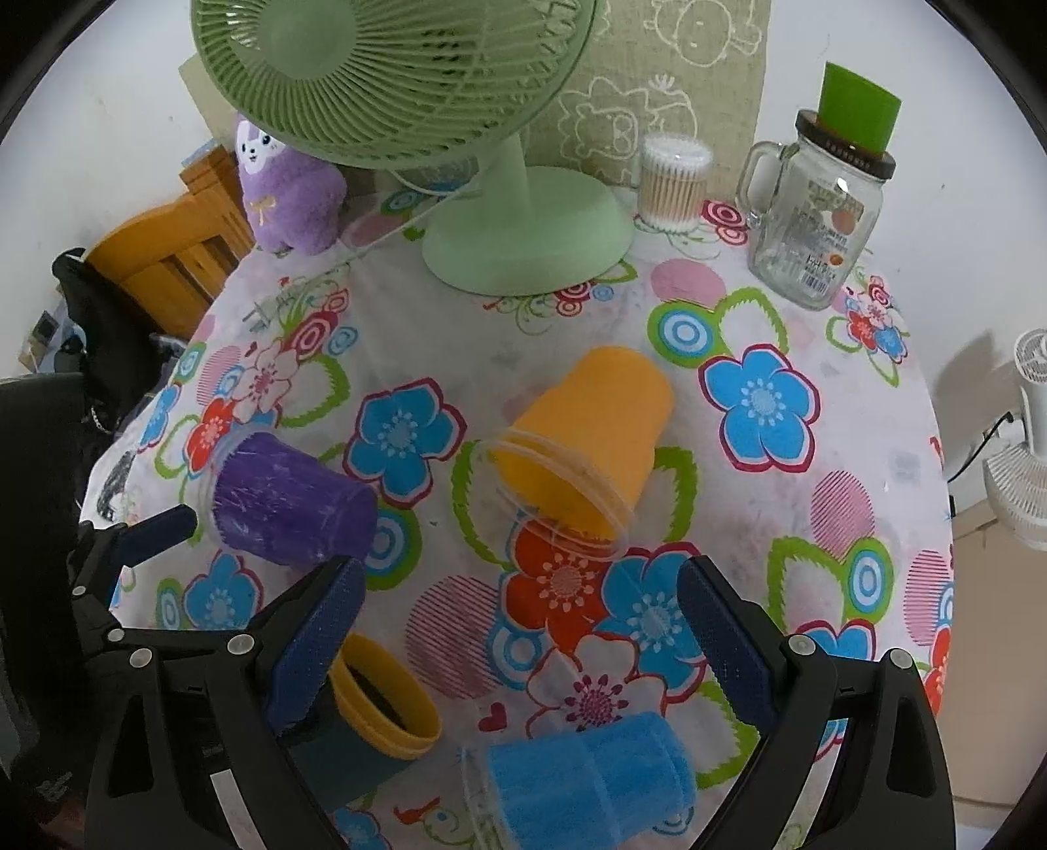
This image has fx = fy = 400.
[request] Subtracting the camera distance of the blue cup seen at x=589, y=778 from that of the green desk fan, is the result negative or positive?
[reply] positive
[request] Suppose a lens blur is added that grows stronger with distance from the camera. Which of the orange cup seen at x=580, y=438 or the green desk fan would be more blurred?
[reply] the green desk fan
